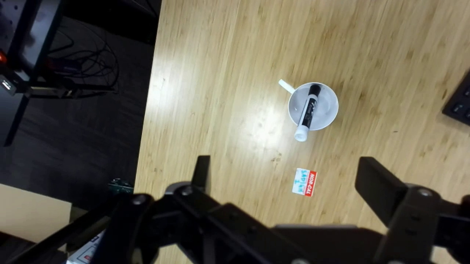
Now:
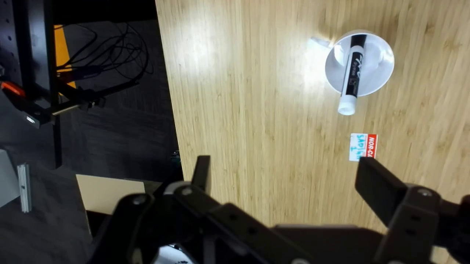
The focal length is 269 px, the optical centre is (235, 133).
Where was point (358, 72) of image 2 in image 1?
[312, 112]
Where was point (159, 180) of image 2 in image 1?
[86, 207]
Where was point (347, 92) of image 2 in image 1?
[303, 123]
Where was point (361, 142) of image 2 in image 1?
[304, 177]
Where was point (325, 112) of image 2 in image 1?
[280, 145]
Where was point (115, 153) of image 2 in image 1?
[43, 168]
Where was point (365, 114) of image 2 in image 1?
[310, 153]
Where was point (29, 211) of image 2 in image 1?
out of view
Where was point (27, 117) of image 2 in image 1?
[4, 81]
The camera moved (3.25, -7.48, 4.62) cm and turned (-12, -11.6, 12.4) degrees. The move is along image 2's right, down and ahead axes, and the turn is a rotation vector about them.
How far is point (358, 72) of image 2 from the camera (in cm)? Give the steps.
Same point in image 1: (312, 112)
Lens distortion: small
Corrected for the turn = (312, 112) rotated by (12, 11.6, -12.4) degrees = (367, 24)
Parallax in y = 24 - 72 = -48 px
Pixels from centre = 24 - 133 = -109 px
Depth = (focal length · move down - pixels from centre · move ahead) / parallax = (269 · (-7.48) - (-109) · 4.62) / (-48) = (-2012.12 - (-503.58)) / (-48) = -1508.54 / (-48) = 31.4 cm
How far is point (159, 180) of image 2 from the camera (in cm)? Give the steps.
Same point in image 1: (86, 207)
Lens distortion: small
Corrected for the turn = (86, 207) rotated by (12, 11.6, -12.4) degrees = (166, 167)
Parallax in y = 167 - 180 = -13 px
Pixels from centre = 167 - 133 = 34 px
Depth = (focal length · move down - pixels from centre · move ahead) / parallax = (269 · (-7.48) - 34 · 4.62) / (-13) = (-2012.12 - 157.08) / (-13) = -2169.2 / (-13) = 166.9 cm
